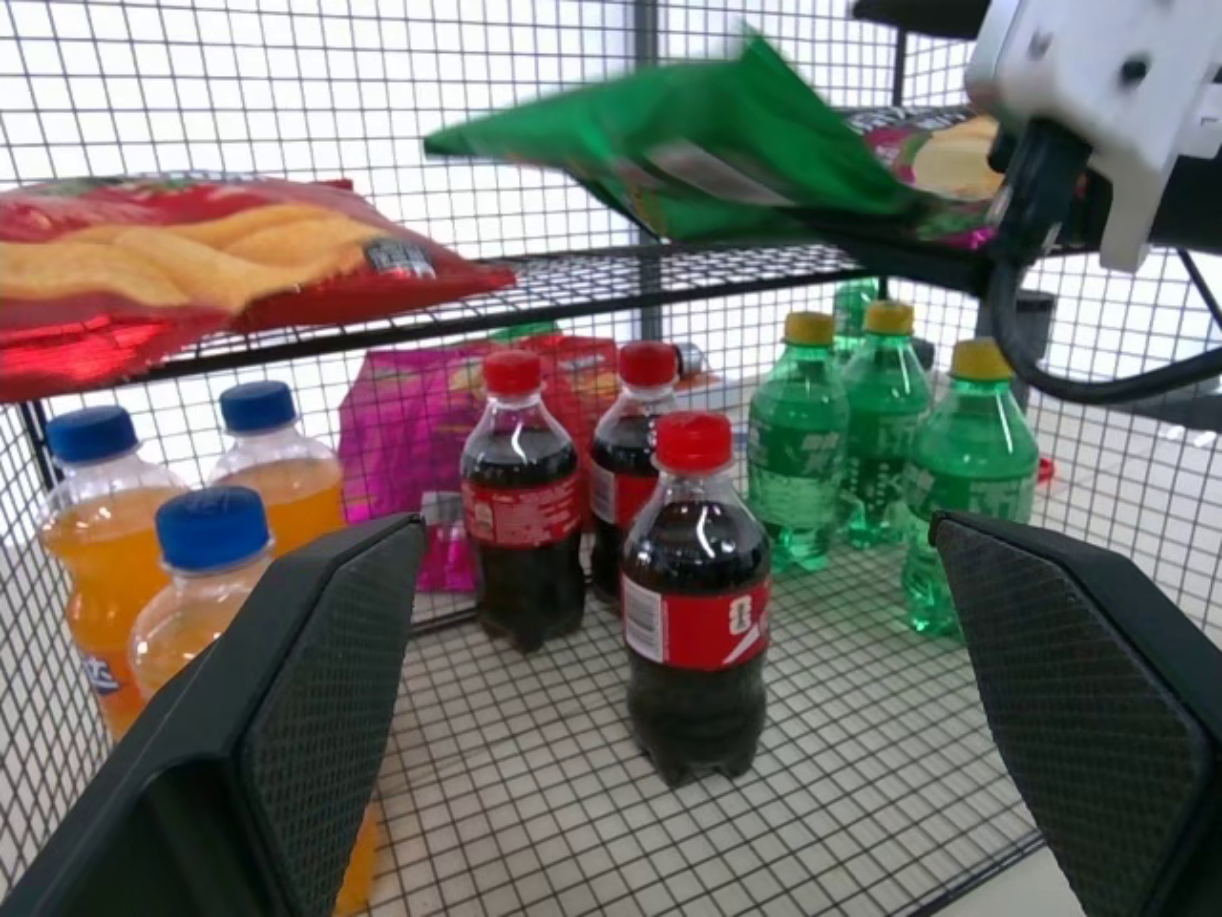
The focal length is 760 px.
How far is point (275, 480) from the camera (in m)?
0.300
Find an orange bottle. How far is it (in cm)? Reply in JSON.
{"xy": [100, 511], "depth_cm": 28.4}
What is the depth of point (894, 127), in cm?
35.9
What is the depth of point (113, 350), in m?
0.148
